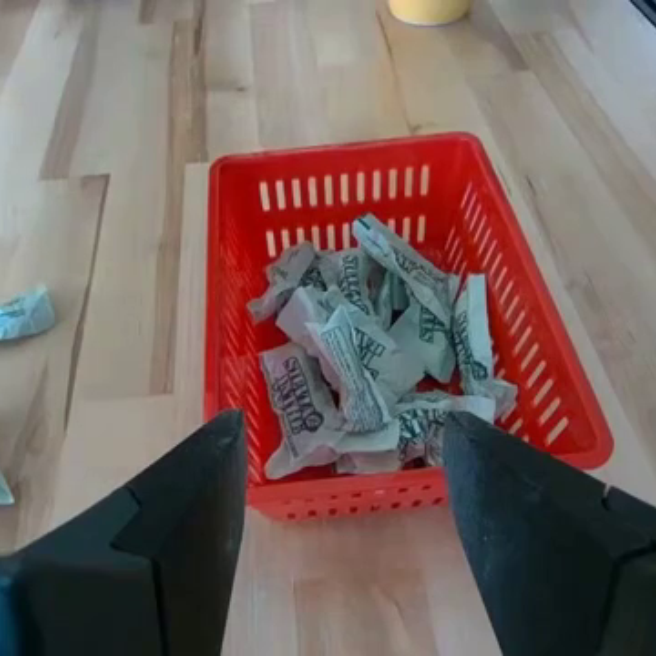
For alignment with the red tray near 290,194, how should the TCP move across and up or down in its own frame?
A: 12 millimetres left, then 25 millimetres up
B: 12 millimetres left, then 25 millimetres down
A
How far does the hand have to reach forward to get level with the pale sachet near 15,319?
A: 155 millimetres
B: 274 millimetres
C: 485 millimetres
A
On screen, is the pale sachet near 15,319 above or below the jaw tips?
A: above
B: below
A
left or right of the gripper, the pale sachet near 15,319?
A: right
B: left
B
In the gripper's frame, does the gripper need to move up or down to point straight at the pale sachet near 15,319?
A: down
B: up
A
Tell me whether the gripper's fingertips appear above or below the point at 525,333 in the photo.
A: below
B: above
A
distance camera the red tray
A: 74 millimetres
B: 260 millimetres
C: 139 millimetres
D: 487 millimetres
B
